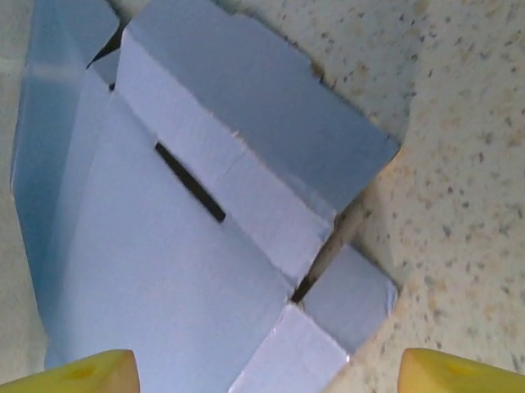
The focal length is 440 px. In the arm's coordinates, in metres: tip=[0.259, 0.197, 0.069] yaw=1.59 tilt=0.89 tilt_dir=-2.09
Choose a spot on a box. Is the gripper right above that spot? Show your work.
Box: pixel (159, 273)
Where the gripper would land: (410, 315)
Offset right in the picture ≈ -0.115 m
Offset up in the picture ≈ -0.001 m
Picture right, in the arm's axes = (cos(yaw), sin(yaw)) = (cos(1.59), sin(1.59)) = (-0.019, 1.000)
Picture up, in the arm's axes = (-sin(yaw), cos(yaw)) = (-1.000, -0.019)
Move = offset right × picture right + offset up × picture up = -0.115 × (-0.019, 1.000) + (-0.001) × (-1.000, -0.019) = (0.003, -0.115) m
Target = tip + move = (0.259, 0.197) + (0.003, -0.115) = (0.262, 0.082) m
Length of the move = √(0.003² + (-0.115)²) = 0.115 m
Lined up (within 0.02 m)? 0.115 ≥ 0.02, so no
